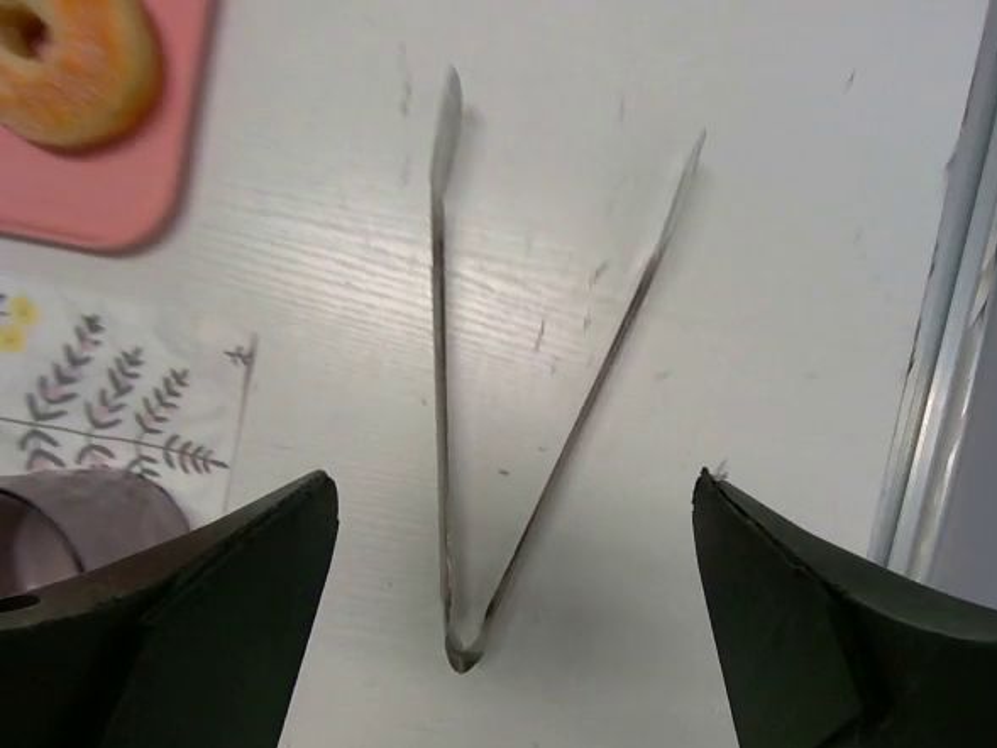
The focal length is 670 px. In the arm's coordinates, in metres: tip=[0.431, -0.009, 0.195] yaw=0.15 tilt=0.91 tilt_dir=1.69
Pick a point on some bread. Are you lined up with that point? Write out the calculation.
Bread: pixel (80, 60)
Where the gripper would land if it went straight down: (511, 457)
Offset right in the picture ≈ -0.185 m
Offset up in the picture ≈ 0.168 m
Picture right, in the arm's axes = (cos(yaw), sin(yaw)) = (cos(0.15), sin(0.15)) = (0.989, 0.149)
Picture up, in the arm's axes = (-sin(yaw), cos(yaw)) = (-0.149, 0.989)
Move = offset right × picture right + offset up × picture up = -0.185 × (0.989, 0.149) + 0.168 × (-0.149, 0.989) = (-0.208, 0.139) m
Goal = tip + move = (0.431, -0.009) + (-0.208, 0.139) = (0.223, 0.130) m
Length of the move = √((-0.208)² + 0.139²) = 0.250 m
Lined up (within 0.02 m)? 0.250 ≥ 0.02, so no
